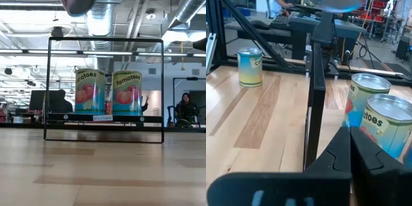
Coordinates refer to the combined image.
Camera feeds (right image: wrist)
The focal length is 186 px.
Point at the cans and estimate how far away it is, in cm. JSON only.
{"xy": [388, 123], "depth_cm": 22.2}
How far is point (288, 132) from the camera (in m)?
0.394
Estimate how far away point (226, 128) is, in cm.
37.6
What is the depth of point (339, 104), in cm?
53.9
